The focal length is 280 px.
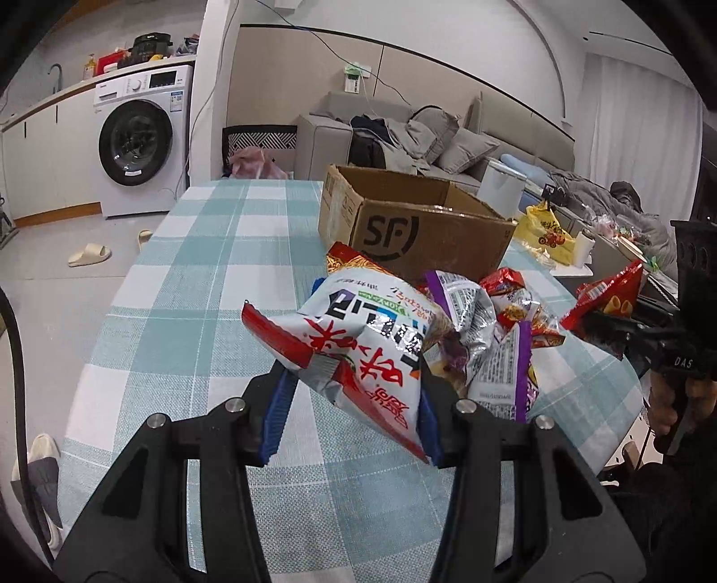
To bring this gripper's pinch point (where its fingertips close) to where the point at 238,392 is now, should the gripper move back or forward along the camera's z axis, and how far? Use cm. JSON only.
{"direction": "forward", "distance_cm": 9.6}

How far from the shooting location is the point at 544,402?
0.26 m

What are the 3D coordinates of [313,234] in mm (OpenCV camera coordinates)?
(-70, -85, 498)

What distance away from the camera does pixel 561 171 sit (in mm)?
2296

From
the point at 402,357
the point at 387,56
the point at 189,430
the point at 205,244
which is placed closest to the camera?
the point at 189,430

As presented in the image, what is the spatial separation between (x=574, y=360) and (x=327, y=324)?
0.46 metres

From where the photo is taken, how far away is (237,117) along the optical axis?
71.25 inches

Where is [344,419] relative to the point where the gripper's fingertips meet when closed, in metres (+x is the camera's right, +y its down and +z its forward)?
(-0.006, 0.090, 0.096)

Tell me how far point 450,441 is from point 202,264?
398 mm

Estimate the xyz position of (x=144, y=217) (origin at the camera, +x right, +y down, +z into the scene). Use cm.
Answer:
(-152.9, -47.0, 156.4)

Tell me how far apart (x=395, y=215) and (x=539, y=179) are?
2848 mm

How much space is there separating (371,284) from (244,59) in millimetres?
2374

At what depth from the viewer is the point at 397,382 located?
0.313 feet

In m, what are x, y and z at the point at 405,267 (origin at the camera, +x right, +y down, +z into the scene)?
(0.070, -0.018, 0.354)

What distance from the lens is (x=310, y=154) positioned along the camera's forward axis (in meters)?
1.55

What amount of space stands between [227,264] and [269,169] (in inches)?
77.35

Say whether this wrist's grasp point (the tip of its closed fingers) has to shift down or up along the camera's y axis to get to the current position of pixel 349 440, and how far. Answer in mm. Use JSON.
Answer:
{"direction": "down", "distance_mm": 103}

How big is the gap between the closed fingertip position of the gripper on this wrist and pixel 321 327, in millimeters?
37

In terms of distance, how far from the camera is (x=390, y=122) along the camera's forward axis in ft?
5.95

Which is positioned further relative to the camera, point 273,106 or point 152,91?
point 273,106

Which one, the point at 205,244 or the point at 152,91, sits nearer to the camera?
the point at 205,244

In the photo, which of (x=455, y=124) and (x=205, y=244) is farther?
(x=455, y=124)

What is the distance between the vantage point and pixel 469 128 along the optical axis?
2.27m

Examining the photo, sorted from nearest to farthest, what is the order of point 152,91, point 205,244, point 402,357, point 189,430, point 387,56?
point 189,430 → point 402,357 → point 205,244 → point 152,91 → point 387,56

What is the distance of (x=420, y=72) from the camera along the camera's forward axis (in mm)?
1889

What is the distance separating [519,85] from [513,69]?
0.21m

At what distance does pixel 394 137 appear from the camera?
1739 millimetres
